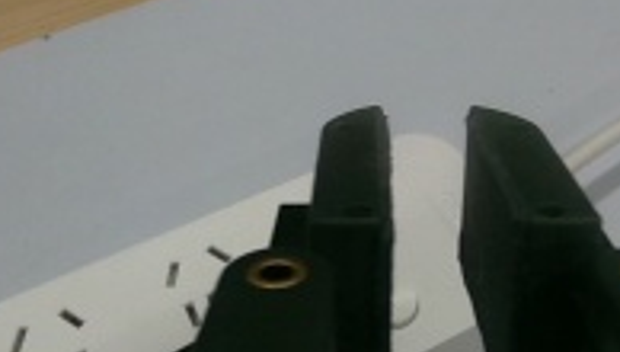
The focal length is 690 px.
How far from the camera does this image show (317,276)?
77 millimetres

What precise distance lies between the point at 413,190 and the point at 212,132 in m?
0.093

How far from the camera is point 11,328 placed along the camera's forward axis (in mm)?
187

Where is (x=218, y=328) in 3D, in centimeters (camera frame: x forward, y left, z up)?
(7.0, 0.9, -1.5)

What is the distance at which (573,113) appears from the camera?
0.867 feet

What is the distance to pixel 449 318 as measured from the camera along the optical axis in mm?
182

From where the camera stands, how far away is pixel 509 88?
274 mm

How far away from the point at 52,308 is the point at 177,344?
0.036m

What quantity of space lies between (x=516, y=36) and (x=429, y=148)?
10.5cm

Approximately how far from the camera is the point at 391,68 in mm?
284

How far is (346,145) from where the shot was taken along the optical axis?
0.325ft

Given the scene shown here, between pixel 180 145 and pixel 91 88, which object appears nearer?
pixel 180 145

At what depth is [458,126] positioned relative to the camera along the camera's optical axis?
263mm

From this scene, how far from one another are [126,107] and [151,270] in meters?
0.101

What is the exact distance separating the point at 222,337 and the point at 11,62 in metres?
0.261

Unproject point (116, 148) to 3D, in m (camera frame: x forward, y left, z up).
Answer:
(0.265, 0.071, 0.010)

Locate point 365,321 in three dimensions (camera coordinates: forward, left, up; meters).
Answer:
(0.084, -0.007, -0.018)

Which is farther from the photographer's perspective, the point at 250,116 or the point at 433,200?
the point at 250,116

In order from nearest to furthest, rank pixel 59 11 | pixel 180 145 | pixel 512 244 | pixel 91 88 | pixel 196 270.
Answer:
1. pixel 512 244
2. pixel 196 270
3. pixel 180 145
4. pixel 91 88
5. pixel 59 11

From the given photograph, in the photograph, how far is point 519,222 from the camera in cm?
7.8

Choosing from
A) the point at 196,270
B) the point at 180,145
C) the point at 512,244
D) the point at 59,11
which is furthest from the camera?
the point at 59,11

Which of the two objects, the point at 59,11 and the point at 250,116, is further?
the point at 59,11

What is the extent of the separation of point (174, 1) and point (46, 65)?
0.202 feet
